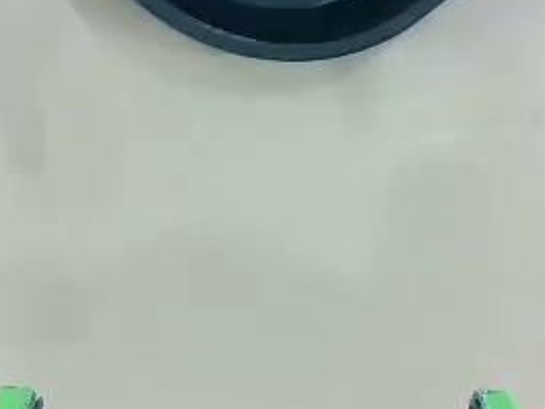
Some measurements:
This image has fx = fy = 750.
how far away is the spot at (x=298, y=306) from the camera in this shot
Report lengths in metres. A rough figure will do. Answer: 0.22 m
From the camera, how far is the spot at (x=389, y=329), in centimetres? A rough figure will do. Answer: 23 cm
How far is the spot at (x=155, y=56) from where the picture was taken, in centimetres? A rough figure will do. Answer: 20 cm
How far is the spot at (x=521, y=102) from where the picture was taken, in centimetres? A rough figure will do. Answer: 23 cm
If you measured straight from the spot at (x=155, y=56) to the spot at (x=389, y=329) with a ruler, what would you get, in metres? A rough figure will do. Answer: 0.11 m
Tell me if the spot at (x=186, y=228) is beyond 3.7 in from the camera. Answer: yep
